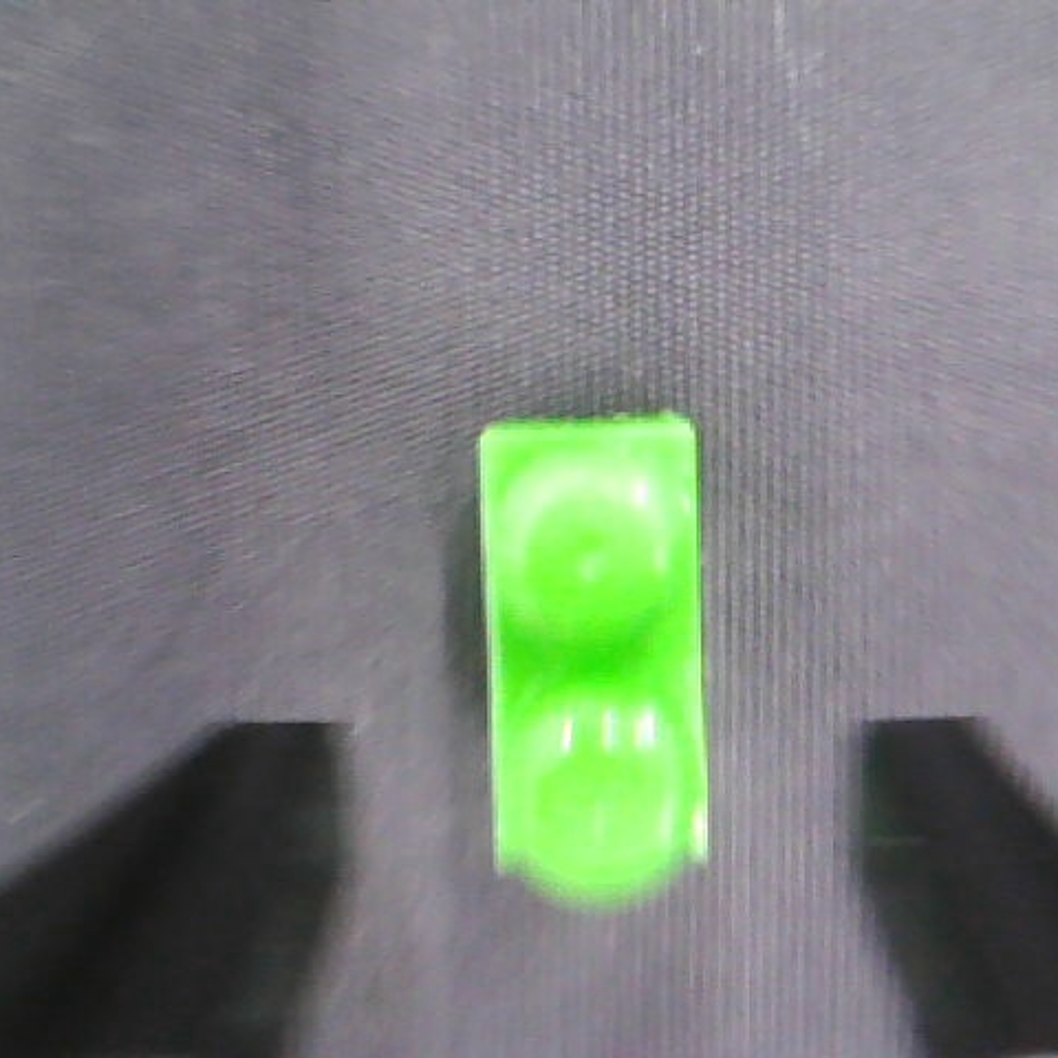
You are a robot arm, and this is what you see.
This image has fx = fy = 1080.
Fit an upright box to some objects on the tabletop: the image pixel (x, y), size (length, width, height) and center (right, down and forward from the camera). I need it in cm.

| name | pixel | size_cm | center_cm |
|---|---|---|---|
| green lego brick | [591, 563] | [6.3, 2.9, 4.1] | [1.1, 1.5, 16.0] |

